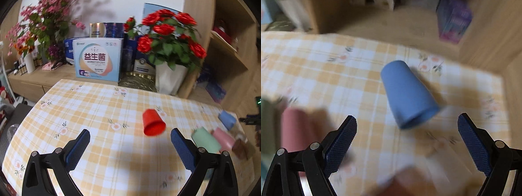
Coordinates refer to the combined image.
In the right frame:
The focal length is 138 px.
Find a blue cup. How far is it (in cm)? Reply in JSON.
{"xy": [408, 96], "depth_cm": 19.7}
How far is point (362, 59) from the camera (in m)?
0.293
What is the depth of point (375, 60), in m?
0.298
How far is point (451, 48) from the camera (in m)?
0.401
